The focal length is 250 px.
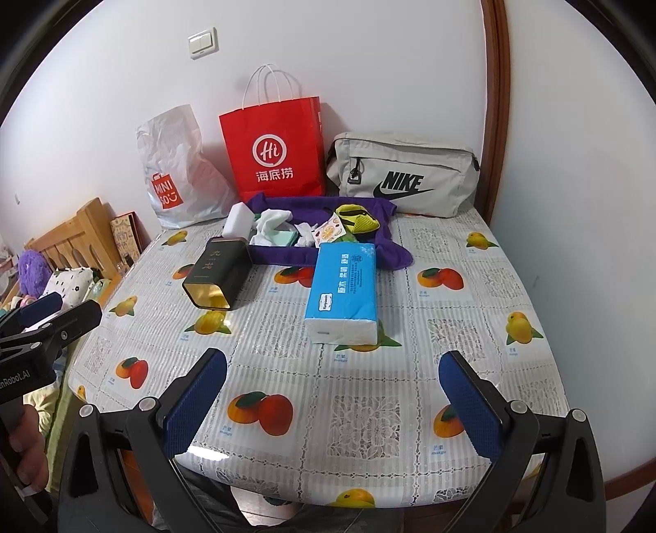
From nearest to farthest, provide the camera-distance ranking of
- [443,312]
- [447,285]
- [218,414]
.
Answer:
[218,414]
[443,312]
[447,285]

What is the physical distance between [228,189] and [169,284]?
1.013 ft

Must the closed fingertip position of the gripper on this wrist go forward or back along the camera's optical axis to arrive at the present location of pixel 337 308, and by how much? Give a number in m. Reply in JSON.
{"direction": "forward", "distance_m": 0.174}

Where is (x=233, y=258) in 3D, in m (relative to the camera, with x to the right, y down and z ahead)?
(-0.166, -0.033, 0.393)

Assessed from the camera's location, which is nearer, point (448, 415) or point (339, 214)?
point (448, 415)

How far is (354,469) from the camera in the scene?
0.686 ft

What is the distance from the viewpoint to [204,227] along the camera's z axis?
601 mm

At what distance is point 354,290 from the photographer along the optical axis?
0.321 metres

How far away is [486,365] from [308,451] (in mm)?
248

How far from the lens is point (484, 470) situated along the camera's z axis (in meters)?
0.181

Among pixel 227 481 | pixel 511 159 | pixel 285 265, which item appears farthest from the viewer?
pixel 511 159

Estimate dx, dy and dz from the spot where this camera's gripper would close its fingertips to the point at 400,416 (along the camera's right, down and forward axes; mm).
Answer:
(75, 120, 120)

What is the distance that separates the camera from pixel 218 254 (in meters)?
0.397

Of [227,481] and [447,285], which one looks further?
[447,285]

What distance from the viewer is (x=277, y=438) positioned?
9.42 inches

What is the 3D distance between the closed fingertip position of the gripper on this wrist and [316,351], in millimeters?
205

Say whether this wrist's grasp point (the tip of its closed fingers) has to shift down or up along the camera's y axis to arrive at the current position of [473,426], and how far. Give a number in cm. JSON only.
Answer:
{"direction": "down", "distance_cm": 1.8}

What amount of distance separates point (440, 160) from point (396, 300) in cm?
36.2

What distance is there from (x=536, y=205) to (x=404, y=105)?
0.428m

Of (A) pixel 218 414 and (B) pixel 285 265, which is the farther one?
(B) pixel 285 265

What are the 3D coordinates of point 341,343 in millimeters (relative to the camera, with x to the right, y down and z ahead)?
(11, 86, 327)

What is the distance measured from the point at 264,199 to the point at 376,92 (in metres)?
0.414

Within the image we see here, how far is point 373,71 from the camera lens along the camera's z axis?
485mm

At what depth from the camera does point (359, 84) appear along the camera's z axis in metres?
0.512

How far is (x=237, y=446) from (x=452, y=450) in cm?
24.3

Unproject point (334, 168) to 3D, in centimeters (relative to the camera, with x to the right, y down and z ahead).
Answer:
(0.3, -27.4, 58.4)

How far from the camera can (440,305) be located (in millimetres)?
366
